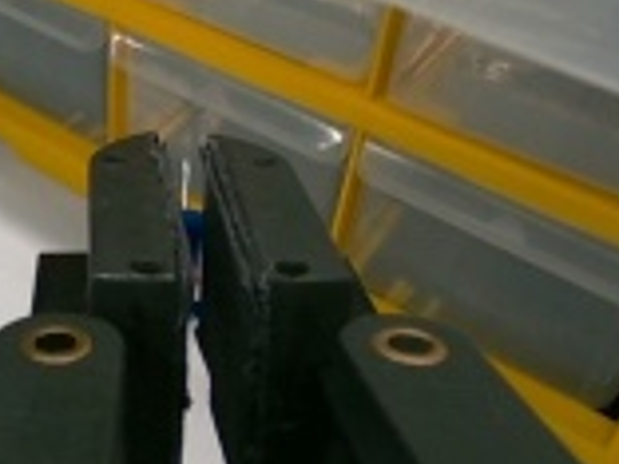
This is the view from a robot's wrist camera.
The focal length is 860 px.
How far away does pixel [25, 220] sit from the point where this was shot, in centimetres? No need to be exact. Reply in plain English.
Pixel [25, 220] lies at roughly 42 cm from the camera.
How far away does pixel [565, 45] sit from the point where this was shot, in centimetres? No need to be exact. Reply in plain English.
Pixel [565, 45] lies at roughly 18 cm from the camera.
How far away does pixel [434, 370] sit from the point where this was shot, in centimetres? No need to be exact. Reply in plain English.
Pixel [434, 370] lies at roughly 7 cm from the camera.
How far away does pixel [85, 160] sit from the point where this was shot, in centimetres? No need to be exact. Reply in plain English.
Pixel [85, 160] lies at roughly 42 cm from the camera.
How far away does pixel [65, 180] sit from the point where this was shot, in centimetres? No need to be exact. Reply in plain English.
Pixel [65, 180] lies at roughly 43 cm from the camera.
